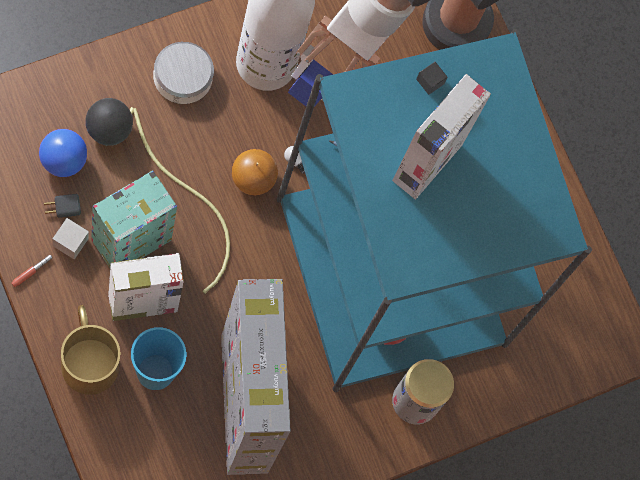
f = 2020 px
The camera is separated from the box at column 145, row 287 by 2.65 metres.
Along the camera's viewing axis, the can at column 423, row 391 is 2.69 metres out.
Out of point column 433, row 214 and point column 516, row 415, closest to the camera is point column 433, row 214.
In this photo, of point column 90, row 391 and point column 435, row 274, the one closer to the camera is point column 435, row 274.
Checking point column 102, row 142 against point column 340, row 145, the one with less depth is point column 340, row 145.
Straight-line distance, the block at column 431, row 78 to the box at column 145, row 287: 0.50 metres.
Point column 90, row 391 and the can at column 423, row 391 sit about 0.45 metres from each other.
